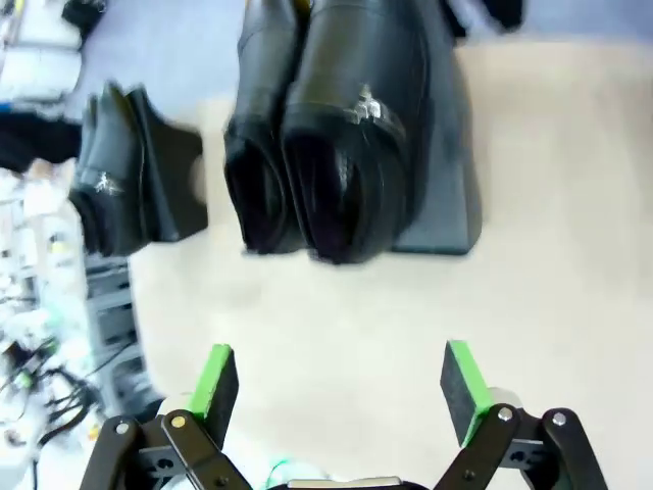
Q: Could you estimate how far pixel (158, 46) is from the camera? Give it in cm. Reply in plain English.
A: Pixel (158, 46) appears at a camera distance of 207.4 cm.
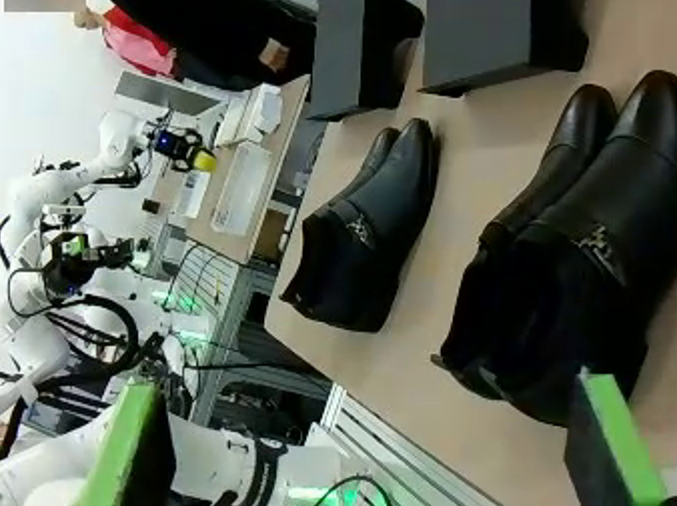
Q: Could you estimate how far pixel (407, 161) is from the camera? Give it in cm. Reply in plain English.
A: Pixel (407, 161) appears at a camera distance of 85.4 cm.
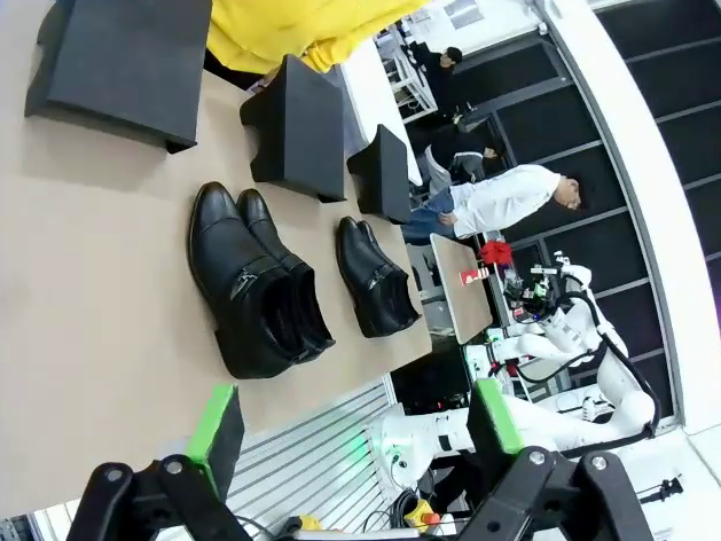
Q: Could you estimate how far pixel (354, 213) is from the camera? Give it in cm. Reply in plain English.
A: Pixel (354, 213) appears at a camera distance of 102.3 cm.
